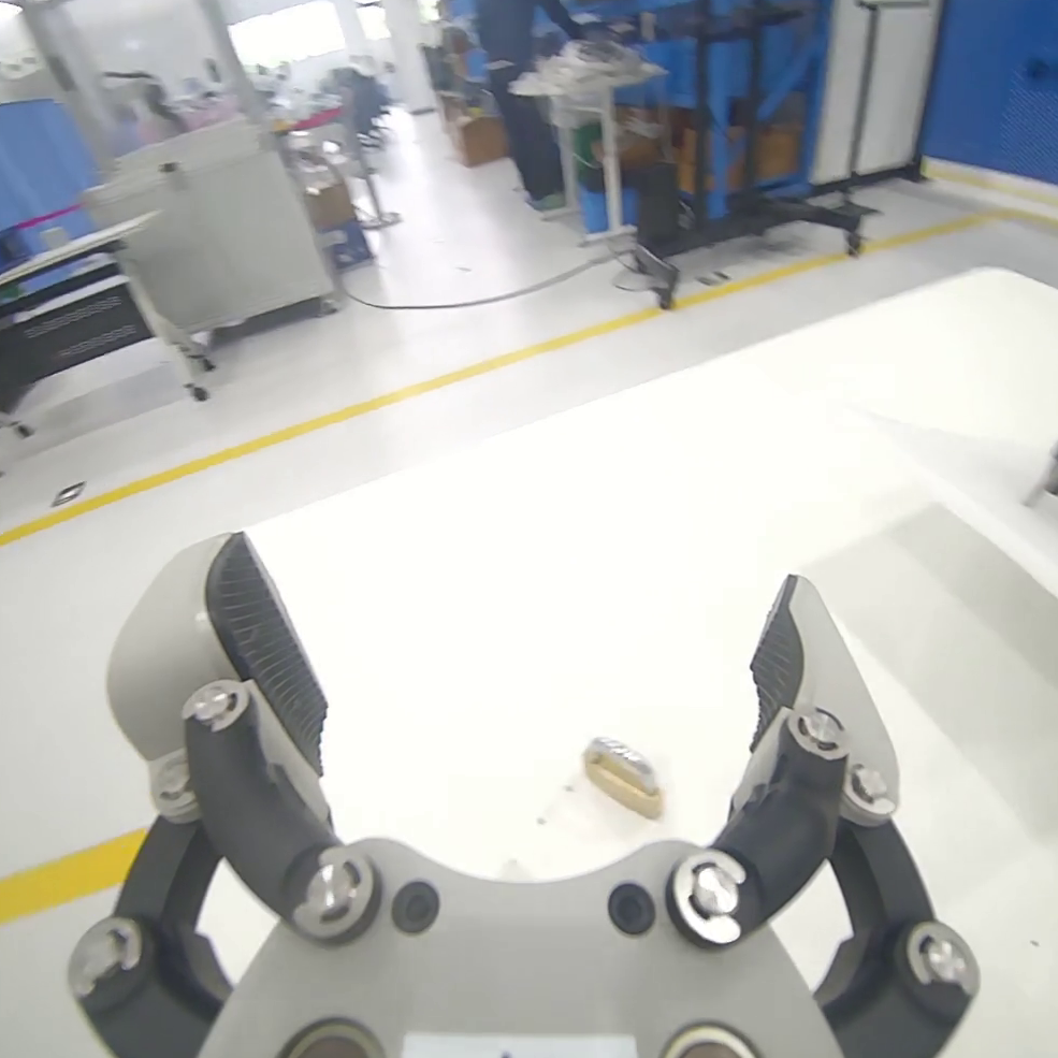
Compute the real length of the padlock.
Approximately 5.1 cm.

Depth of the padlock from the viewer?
It's roughly 26.1 cm from the lens.

